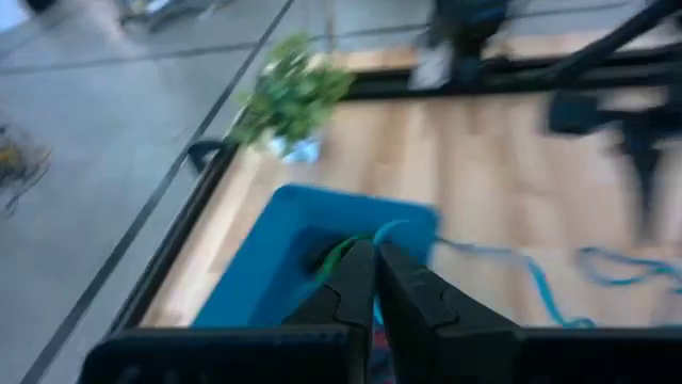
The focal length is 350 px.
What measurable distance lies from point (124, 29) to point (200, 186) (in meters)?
4.661

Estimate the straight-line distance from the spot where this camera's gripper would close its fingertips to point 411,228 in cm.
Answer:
25.7

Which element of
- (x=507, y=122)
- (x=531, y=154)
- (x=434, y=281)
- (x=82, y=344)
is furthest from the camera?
(x=82, y=344)

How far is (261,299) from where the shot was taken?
0.376 metres

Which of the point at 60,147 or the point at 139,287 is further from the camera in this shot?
the point at 60,147

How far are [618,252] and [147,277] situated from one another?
1.684ft

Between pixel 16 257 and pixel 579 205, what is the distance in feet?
8.103

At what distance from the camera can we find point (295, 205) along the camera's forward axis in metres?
0.414

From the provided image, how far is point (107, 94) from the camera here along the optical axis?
2.930 m

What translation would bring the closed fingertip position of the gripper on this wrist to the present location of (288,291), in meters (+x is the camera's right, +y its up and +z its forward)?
(-0.071, -0.086, 0.267)

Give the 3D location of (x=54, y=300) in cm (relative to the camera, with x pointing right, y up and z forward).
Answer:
(-132.8, -48.2, 156.8)

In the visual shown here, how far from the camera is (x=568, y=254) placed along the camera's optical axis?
0.345 meters

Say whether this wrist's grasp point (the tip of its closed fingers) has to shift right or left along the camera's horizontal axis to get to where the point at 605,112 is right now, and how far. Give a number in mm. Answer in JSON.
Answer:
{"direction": "right", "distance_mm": 165}

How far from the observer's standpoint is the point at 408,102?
0.565 m

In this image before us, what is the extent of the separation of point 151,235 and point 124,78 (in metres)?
2.114

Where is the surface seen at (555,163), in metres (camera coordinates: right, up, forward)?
(0.263, 0.039, 0.425)

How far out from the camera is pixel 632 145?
0.223 m

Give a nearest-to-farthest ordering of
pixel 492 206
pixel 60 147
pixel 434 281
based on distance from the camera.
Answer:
pixel 434 281 → pixel 492 206 → pixel 60 147

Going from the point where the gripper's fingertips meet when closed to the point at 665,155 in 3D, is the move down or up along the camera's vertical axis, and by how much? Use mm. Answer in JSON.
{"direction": "up", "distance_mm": 44}

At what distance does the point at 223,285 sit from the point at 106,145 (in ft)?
8.512

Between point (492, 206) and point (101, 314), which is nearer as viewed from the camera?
point (492, 206)

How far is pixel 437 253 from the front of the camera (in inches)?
14.81

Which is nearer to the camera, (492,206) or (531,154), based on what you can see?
(492,206)

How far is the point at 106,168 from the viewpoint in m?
2.198

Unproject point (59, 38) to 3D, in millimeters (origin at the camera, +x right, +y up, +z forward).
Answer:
(-3432, 1884, 4117)

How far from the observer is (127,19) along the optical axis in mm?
4089

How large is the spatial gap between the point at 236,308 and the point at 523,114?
45.8 cm
